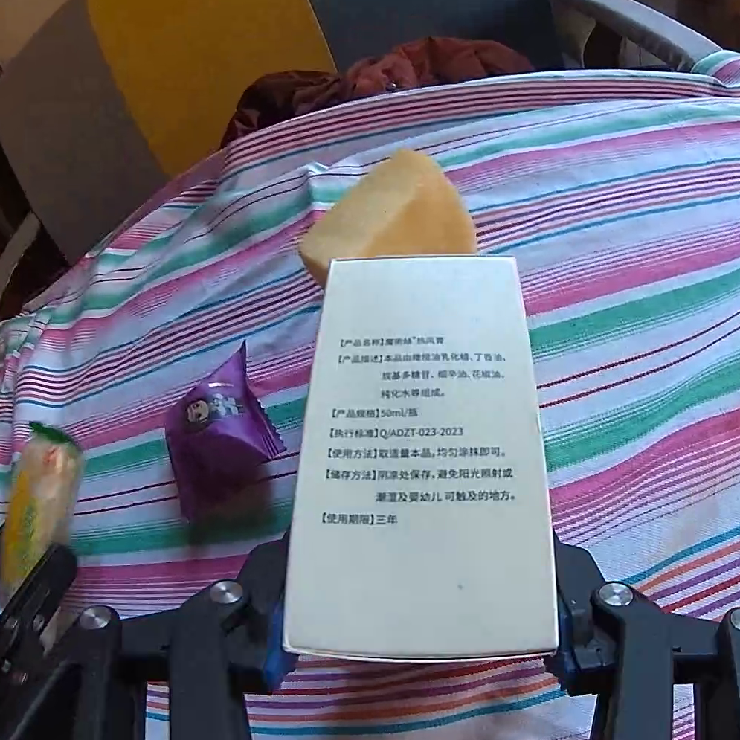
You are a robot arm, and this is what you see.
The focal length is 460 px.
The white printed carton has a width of 49 mm.
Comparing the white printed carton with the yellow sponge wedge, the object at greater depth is the yellow sponge wedge.
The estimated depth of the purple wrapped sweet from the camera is 155 mm.
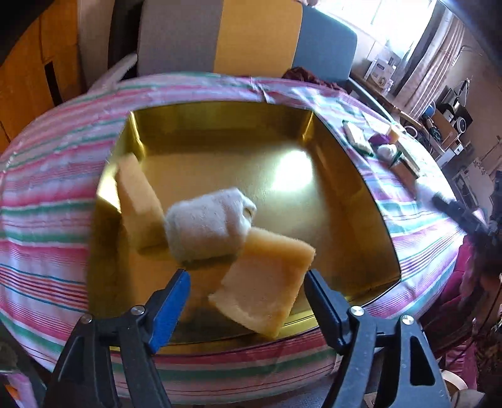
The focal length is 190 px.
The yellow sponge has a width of 52 mm.
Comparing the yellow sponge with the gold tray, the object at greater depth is the gold tray.
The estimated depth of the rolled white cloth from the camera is 147 mm.
